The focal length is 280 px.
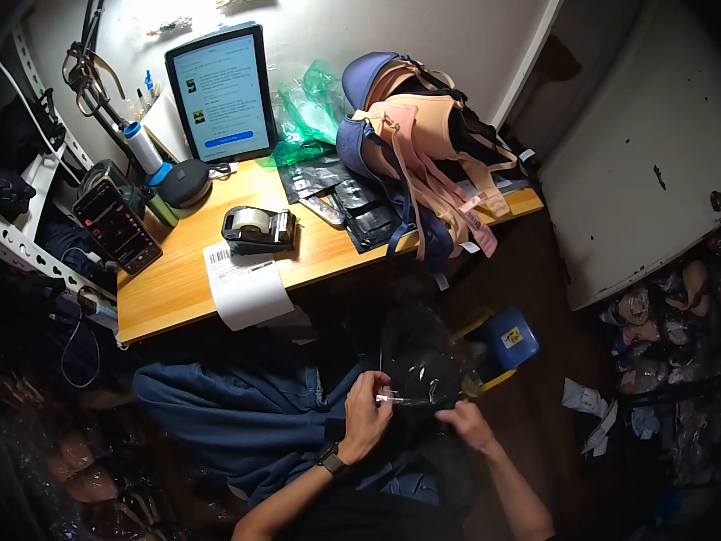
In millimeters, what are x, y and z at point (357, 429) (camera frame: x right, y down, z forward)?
(-3, 212, 326)

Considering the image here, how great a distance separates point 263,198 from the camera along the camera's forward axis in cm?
42.9

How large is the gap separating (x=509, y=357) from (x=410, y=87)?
2.149 feet

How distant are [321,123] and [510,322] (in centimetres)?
62.1

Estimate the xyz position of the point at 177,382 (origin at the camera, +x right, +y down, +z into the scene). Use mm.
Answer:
(-284, 173, 336)

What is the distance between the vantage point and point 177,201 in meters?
0.37

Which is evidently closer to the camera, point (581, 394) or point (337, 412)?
point (337, 412)

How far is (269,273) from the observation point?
356 millimetres

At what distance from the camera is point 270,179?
46.4 cm

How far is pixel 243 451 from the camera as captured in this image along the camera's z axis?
356 mm

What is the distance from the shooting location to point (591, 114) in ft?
3.05

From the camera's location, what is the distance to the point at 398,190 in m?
0.39

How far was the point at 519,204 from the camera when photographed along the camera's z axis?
0.45 meters

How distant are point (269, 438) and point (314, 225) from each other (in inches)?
13.57

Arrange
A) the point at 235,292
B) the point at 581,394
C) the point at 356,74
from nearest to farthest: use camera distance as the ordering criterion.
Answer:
the point at 235,292
the point at 356,74
the point at 581,394

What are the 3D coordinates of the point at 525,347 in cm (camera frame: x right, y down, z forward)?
(42.2, 19.7, 59.7)

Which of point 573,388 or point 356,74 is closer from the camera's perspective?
point 356,74

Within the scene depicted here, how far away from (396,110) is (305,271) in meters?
0.25

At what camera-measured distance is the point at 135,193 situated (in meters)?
0.30

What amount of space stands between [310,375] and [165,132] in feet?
1.62

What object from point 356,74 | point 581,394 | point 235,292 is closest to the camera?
point 235,292

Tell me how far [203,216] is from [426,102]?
38.5 cm

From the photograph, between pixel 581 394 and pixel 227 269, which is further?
pixel 581 394
